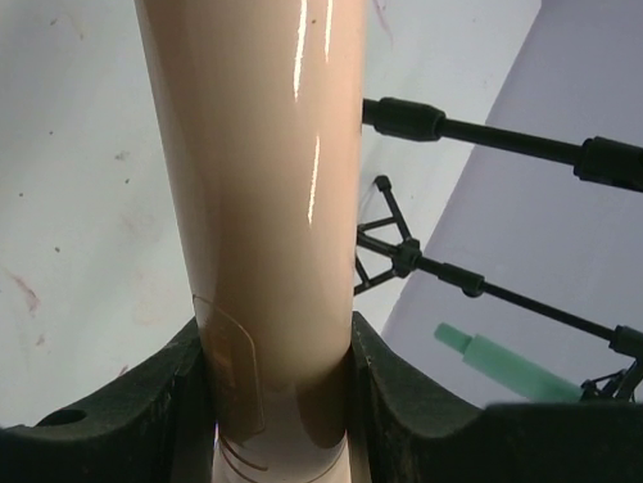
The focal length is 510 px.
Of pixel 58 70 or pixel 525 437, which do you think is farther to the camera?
pixel 58 70

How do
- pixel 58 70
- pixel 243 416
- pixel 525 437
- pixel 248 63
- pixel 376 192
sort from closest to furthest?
1. pixel 525 437
2. pixel 248 63
3. pixel 243 416
4. pixel 58 70
5. pixel 376 192

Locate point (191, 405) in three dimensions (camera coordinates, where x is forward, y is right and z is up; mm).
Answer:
(96, -25, -32)

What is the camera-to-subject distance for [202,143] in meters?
0.07

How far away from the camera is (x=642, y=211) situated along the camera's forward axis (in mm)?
713

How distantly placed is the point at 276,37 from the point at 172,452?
6.6 cm

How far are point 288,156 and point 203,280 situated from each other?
3.0 centimetres

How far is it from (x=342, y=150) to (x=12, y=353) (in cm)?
29.2

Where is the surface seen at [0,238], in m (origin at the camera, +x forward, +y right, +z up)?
(0.266, -0.174, 0.002)

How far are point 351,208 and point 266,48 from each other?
0.03 metres

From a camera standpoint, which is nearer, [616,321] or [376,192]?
[376,192]

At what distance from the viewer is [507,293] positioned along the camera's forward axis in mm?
461

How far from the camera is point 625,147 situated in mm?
257

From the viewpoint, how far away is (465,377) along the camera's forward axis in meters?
0.72

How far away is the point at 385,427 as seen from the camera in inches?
2.73

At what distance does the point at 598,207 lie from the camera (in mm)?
739

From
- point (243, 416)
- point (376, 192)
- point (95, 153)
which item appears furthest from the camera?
point (376, 192)

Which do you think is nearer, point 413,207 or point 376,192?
point 376,192

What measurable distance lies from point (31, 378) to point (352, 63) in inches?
12.41

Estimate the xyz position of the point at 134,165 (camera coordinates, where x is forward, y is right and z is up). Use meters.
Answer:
(0.321, -0.121, 0.049)

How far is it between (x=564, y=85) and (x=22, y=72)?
819 mm

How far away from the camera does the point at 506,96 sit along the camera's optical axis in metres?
0.87

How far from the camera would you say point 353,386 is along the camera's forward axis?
0.342ft
